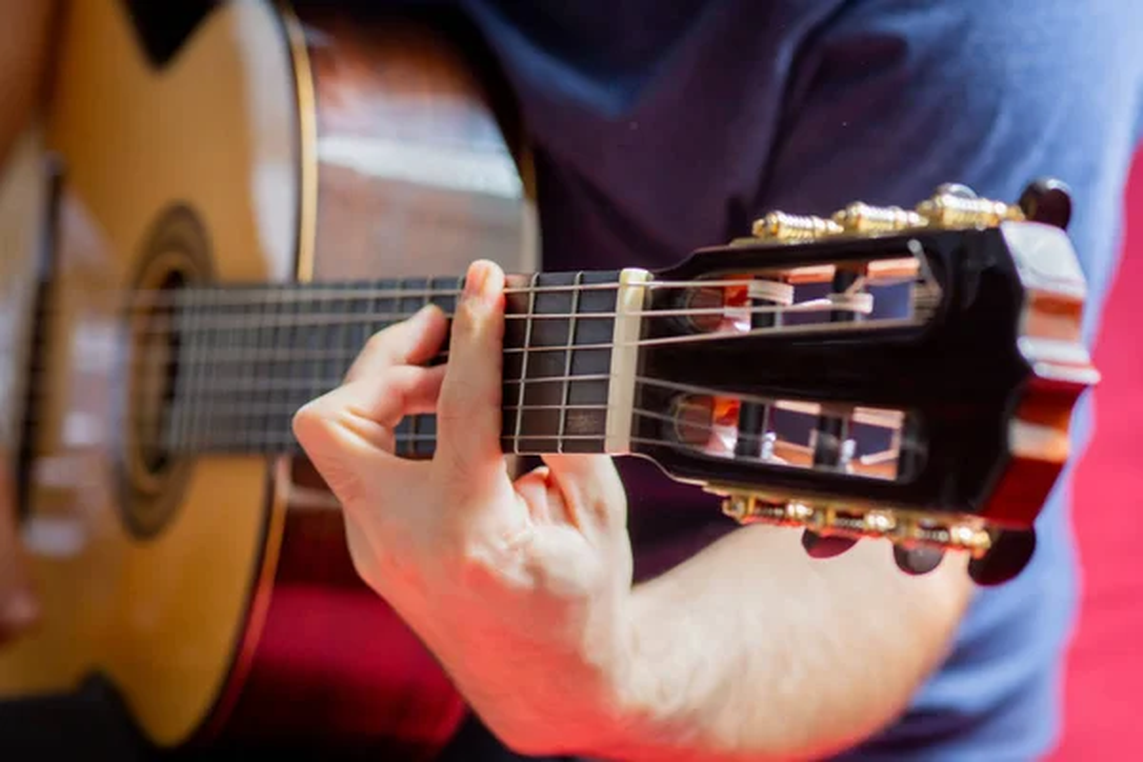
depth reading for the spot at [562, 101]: 0.703m.
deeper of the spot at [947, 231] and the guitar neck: The guitar neck.
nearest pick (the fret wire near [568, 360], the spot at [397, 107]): The fret wire near [568, 360].
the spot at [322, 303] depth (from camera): 0.688m.
